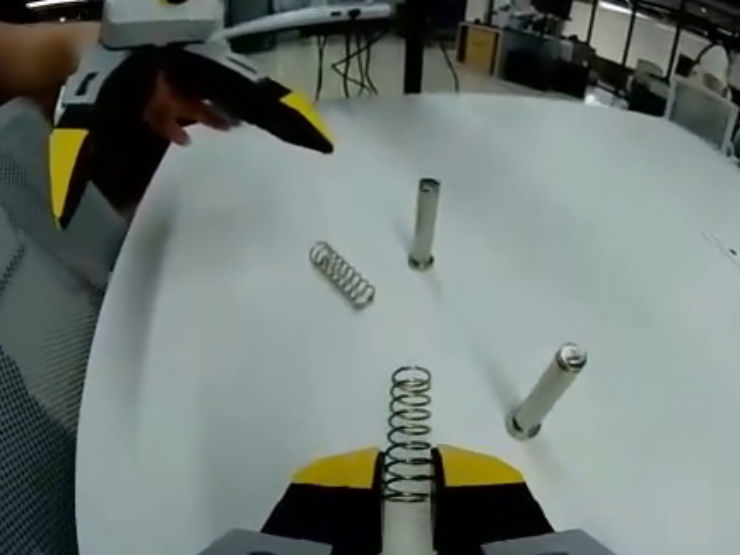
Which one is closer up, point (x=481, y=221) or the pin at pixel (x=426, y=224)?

Should be the pin at pixel (x=426, y=224).

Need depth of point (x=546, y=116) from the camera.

Point (x=546, y=116) sits about 52.4cm away.

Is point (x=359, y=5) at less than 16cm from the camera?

no

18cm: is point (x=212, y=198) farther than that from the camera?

yes

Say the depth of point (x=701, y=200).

34.7cm from the camera.

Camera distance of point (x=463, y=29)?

That's 416.0cm.

